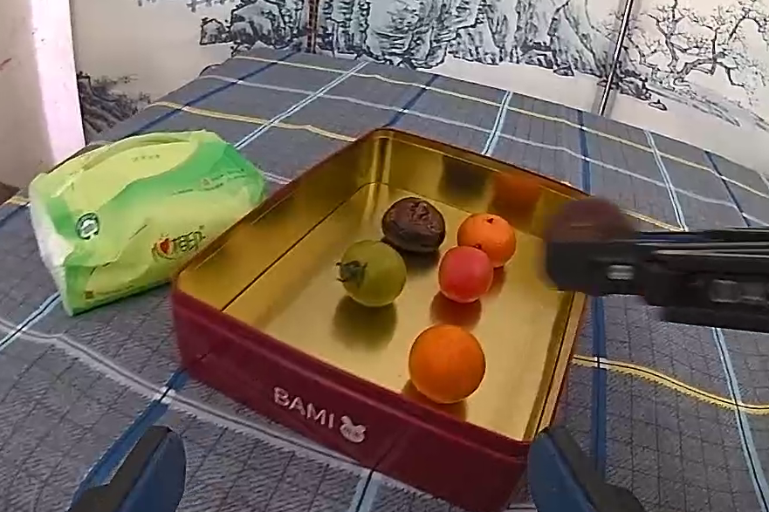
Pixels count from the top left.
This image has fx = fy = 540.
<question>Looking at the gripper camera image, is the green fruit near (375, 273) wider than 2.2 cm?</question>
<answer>Yes</answer>
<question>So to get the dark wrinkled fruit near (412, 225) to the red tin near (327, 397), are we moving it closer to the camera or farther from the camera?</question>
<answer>Closer</answer>
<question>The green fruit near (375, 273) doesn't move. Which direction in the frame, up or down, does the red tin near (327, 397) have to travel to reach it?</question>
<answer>Up</answer>
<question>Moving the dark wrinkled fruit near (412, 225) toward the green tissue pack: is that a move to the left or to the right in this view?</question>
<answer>Left</answer>
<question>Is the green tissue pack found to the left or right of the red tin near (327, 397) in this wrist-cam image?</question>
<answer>Left</answer>
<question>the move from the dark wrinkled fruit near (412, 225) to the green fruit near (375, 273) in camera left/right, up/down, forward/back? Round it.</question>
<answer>Left: 3 cm, then down: 3 cm, then back: 5 cm</answer>
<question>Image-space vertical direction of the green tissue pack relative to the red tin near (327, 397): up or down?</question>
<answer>Up</answer>
